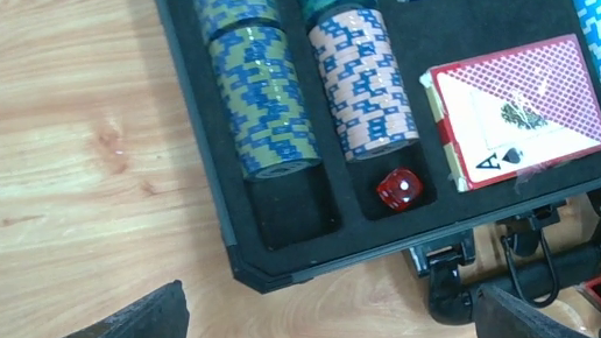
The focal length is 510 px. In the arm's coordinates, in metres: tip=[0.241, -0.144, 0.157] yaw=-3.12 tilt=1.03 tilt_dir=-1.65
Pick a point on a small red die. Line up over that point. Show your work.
Small red die: pixel (400, 189)
Going straight down, the gripper lands at: (291, 298)
Error right in the image ≈ 0.051 m
Error up in the image ≈ 0.057 m
Image right, in the arm's axes = (cos(yaw), sin(yaw)) = (cos(-3.12), sin(-3.12)) = (-1.000, -0.022)
Image up, in the arm's axes = (-sin(yaw), cos(yaw)) = (0.022, -1.000)
Move = error right × image right + error up × image up = 0.051 × (-1.000, -0.022) + 0.057 × (0.022, -1.000) = (-0.050, -0.058) m
Goal = tip + move = (0.241, -0.144) + (-0.050, -0.058) = (0.191, -0.202) m
Distance to move = √((-0.050)² + (-0.058)²) = 0.077 m
Lined up before the move (within 0.02 m)? 0.077 ≥ 0.02, so no
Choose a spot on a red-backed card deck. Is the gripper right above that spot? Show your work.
Red-backed card deck: pixel (521, 110)
Going straight down, the gripper lands at: (291, 298)
Error right in the image ≈ 0.114 m
Error up in the image ≈ 0.100 m
Image right, in the arm's axes = (cos(yaw), sin(yaw)) = (cos(-3.12), sin(-3.12)) = (-1.000, -0.022)
Image up, in the arm's axes = (-sin(yaw), cos(yaw)) = (0.022, -1.000)
Move = error right × image right + error up × image up = 0.114 × (-1.000, -0.022) + 0.100 × (0.022, -1.000) = (-0.112, -0.103) m
Goal = tip + move = (0.241, -0.144) + (-0.112, -0.103) = (0.129, -0.247) m
Distance to move = √((-0.112)² + (-0.103)²) = 0.152 m
Lined up (within 0.02 m)? 0.152 ≥ 0.02, so no
